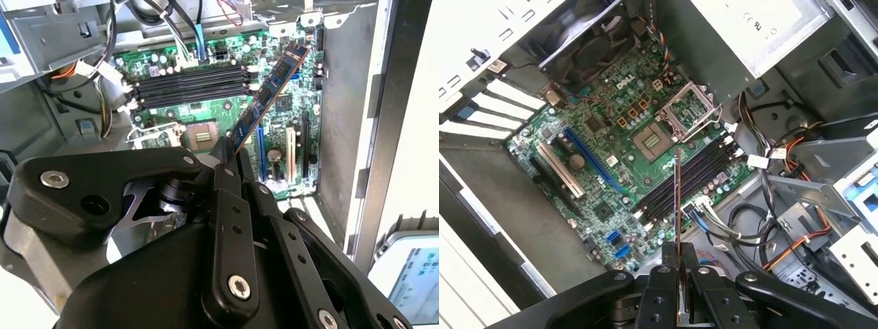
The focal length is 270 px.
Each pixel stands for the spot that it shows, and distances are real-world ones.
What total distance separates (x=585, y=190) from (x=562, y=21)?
0.686 ft

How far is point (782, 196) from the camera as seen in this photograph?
1.164ft

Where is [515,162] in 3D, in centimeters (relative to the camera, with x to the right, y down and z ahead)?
(-19.3, -0.7, 36.3)

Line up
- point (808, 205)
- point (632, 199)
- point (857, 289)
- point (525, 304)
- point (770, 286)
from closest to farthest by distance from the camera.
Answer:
1. point (770, 286)
2. point (525, 304)
3. point (857, 289)
4. point (808, 205)
5. point (632, 199)

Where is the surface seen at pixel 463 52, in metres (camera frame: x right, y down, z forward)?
(-0.148, -0.087, 0.203)

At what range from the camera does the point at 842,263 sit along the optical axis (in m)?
0.22

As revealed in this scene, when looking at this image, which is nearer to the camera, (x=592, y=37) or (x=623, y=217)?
(x=592, y=37)

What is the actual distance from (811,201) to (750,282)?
8.35 inches

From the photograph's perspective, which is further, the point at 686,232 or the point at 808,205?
the point at 686,232

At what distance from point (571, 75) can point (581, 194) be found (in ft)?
0.50

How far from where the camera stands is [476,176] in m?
0.28

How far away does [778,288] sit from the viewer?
4.00 inches

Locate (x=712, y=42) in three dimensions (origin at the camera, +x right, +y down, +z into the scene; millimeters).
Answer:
(47, -110, 236)

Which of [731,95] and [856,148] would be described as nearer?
[856,148]

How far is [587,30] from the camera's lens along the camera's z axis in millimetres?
221

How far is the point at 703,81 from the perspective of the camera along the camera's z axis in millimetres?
326

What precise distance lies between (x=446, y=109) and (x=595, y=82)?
0.573 feet

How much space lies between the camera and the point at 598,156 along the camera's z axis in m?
0.36

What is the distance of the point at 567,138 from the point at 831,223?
0.32 metres

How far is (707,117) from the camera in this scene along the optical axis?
1.155 ft

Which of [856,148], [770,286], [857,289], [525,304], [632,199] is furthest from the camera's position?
[632,199]

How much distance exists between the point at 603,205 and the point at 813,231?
0.856 feet

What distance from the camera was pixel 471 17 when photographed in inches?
7.99
